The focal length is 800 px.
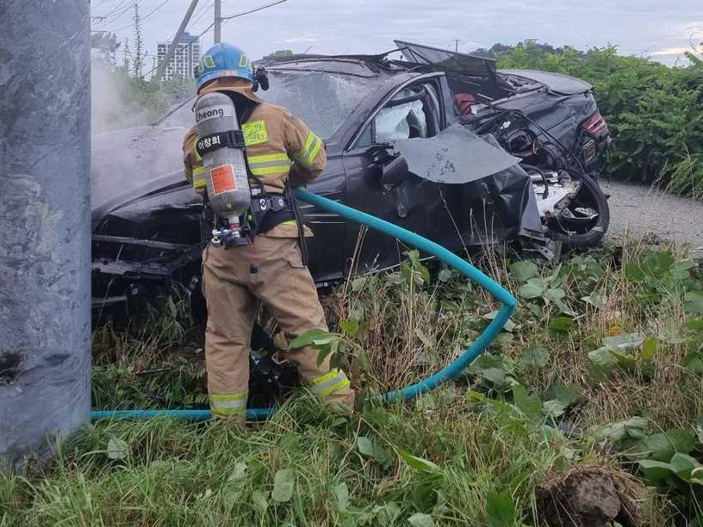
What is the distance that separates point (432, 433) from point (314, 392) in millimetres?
609

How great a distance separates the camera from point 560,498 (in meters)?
2.63

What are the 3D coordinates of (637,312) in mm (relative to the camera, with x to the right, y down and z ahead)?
(1456, 239, 4264)

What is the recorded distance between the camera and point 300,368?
3459 mm

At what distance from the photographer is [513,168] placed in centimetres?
540

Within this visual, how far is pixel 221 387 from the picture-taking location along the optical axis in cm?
343

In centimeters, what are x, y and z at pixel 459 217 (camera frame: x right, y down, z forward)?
(69, -31, 524)

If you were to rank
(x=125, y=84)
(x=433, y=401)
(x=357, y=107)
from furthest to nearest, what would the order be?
(x=125, y=84)
(x=357, y=107)
(x=433, y=401)

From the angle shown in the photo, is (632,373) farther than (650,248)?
No

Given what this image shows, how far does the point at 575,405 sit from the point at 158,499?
1.86 m

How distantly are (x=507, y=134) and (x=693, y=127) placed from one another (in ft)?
17.7

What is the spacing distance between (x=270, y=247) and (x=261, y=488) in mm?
1046

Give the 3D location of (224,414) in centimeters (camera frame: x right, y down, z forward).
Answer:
(-54, 63, 338)

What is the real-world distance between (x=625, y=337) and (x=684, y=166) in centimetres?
762

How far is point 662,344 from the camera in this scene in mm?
3567

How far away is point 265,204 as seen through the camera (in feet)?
11.0

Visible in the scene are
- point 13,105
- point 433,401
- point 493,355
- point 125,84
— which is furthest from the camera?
point 125,84

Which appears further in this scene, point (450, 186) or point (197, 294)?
point (450, 186)

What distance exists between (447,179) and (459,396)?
154cm

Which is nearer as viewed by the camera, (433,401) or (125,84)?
(433,401)

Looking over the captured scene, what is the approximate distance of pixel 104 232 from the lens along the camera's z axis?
145 inches

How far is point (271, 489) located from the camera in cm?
277

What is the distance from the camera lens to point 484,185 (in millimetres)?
5214
